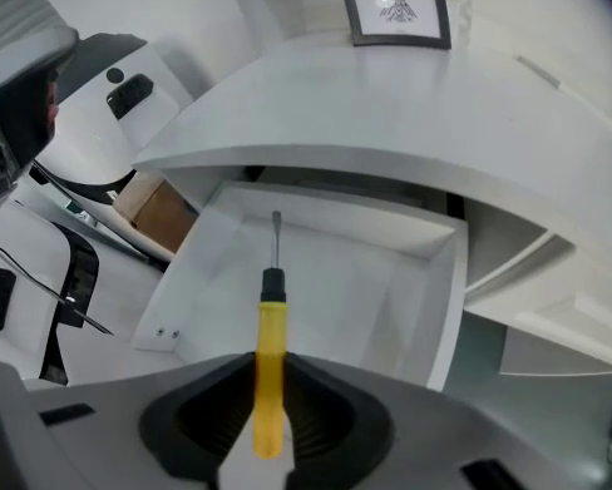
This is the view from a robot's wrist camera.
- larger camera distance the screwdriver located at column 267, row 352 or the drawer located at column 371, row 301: drawer
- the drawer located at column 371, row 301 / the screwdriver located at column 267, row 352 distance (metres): 0.183
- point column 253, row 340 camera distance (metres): 0.237
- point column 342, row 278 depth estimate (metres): 0.262
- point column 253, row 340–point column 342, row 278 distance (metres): 0.152
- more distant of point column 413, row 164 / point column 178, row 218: point column 178, row 218
